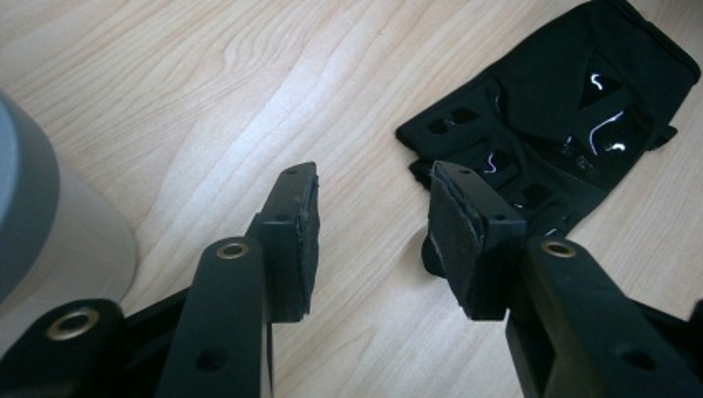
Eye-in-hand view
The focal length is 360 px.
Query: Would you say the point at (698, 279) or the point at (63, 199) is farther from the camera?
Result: The point at (698, 279)
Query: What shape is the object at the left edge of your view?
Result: Rounded, like a cylinder
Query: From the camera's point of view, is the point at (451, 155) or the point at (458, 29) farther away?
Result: The point at (458, 29)
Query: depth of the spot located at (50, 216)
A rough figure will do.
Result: Around 84 millimeters
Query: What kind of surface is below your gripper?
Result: It is a light surface with a wood-grain pattern.
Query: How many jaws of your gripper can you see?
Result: You can see two jaws.
